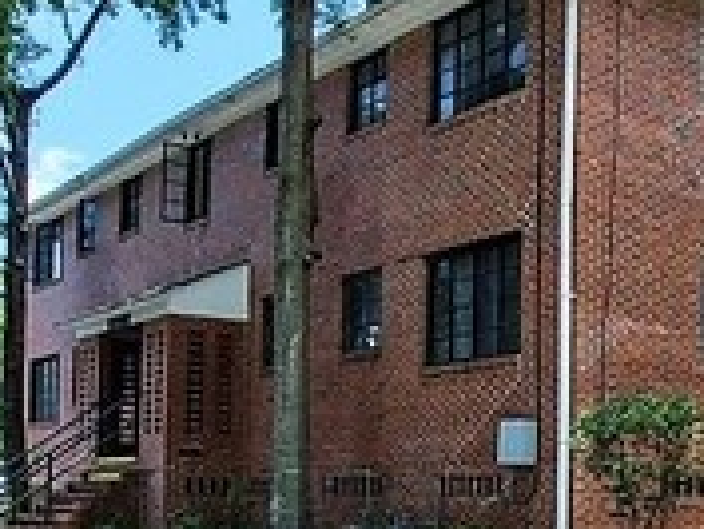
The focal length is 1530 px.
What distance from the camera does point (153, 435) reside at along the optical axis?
68.6 ft

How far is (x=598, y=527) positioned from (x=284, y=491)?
9.48 ft

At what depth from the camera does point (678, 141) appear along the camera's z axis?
1530 centimetres

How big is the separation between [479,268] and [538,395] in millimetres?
1927

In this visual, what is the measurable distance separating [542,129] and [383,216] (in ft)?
11.1

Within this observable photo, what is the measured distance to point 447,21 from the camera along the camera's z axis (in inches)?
667

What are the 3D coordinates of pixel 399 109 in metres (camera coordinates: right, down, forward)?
(0.57, -1.77, 17.79)

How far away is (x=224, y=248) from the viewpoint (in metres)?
22.2

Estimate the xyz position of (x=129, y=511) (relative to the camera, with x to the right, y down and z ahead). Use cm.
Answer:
(-272, 315, 2090)

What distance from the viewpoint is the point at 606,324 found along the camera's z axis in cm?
1457

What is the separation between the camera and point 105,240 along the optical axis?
91.7 ft

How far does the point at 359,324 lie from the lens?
18.3 metres

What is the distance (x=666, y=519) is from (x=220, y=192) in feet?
33.2

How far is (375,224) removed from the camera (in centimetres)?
1794

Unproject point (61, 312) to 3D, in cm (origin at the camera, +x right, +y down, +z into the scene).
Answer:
(-513, 87, 3034)

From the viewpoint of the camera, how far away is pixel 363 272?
59.5 feet
